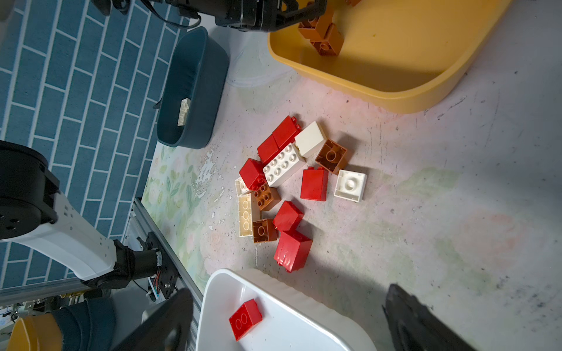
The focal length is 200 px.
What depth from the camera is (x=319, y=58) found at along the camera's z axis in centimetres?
30.1

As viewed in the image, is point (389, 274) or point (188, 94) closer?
point (389, 274)

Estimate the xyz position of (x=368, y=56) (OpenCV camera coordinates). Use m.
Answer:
(0.111, -0.150, 0.257)

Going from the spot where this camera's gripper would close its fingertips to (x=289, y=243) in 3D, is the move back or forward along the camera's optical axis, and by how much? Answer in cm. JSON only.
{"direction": "forward", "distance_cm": 16.3}

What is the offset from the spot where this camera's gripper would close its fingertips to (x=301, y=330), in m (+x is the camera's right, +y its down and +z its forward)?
(0.024, 0.134, 0.167)

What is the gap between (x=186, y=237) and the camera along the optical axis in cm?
46.8

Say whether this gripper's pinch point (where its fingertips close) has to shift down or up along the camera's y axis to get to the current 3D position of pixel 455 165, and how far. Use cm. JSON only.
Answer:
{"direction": "up", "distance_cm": 6.5}

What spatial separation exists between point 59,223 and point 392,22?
0.54 meters

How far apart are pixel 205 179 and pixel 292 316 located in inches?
12.39

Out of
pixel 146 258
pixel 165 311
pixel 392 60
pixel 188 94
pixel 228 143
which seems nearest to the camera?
pixel 165 311

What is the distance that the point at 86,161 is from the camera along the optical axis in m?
0.59

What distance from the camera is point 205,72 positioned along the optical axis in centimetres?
40.3

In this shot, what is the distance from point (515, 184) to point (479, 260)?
67 millimetres

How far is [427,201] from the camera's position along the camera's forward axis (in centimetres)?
20.1

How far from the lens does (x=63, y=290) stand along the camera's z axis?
0.62 meters

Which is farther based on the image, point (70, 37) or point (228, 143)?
point (70, 37)

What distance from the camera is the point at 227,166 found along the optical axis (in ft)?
1.34

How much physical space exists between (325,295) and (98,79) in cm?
75.2

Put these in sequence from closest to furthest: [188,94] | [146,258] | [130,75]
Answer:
[146,258] < [188,94] < [130,75]

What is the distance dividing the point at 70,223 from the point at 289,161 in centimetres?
37.9

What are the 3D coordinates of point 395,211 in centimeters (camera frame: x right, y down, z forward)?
(12.4, 3.1, 21.7)

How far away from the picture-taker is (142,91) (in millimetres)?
626

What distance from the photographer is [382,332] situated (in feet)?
0.69

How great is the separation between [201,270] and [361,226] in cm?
34.4

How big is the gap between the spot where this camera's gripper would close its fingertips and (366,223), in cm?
17.0

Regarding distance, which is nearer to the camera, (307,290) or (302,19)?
(302,19)

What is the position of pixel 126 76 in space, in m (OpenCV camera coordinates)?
(-0.467, -0.289, 0.588)
